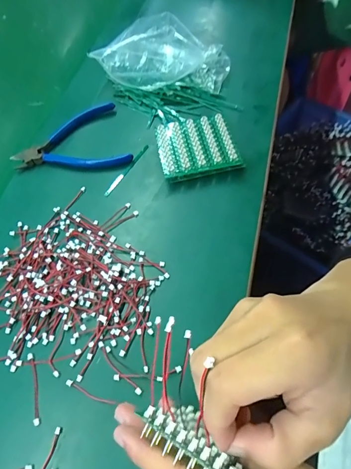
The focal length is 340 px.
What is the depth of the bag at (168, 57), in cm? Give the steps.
Opposite edges: (88, 56), (230, 63)
Physical size across the view ≈ 19.4 cm
Size in pixels = √((230 − 88)² + (63 − 56)²) = 142 px
Distance = focal length × physical size / size in pixels = 340 × 19.4 / 142 = 46.5 cm
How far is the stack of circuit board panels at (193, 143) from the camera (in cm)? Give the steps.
Opposite edges: (158, 156), (232, 140)
Physical size across the view ≈ 9.0 cm
Size in pixels = √((232 − 158)² + (156 − 140)²) = 76 px
Distance = focal length × physical size / size in pixels = 340 × 9.0 / 76 = 40.3 cm
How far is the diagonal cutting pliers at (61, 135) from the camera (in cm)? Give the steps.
Opposite edges: (10, 158), (133, 156)
Physical size across the view ≈ 15.5 cm
Size in pixels = √((133 − 10)² + (158 − 156)²) = 123 px
Distance = focal length × physical size / size in pixels = 340 × 15.5 / 123 = 42.8 cm
